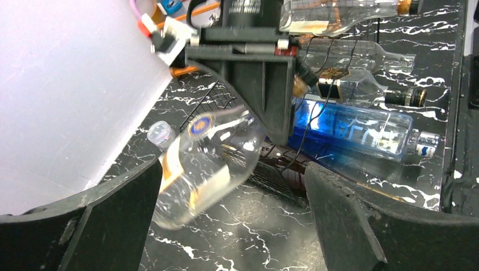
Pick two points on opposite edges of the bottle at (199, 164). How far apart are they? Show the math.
Actual size ≈ 8.7 cm
Opposite edges: (178, 135), (223, 196)
Size in pixels = √((223 - 178)² + (196 - 135)²) = 76 px
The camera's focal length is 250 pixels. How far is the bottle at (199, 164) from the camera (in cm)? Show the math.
Distance from the camera = focal length · actual size / size in pixels = 250 · 8.7 / 76 = 28.6 cm
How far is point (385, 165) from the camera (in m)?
0.397
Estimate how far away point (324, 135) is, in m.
0.409
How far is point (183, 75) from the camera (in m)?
0.783
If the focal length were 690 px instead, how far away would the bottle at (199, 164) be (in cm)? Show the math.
Distance from the camera = focal length · actual size / size in pixels = 690 · 8.7 / 76 = 79.0 cm
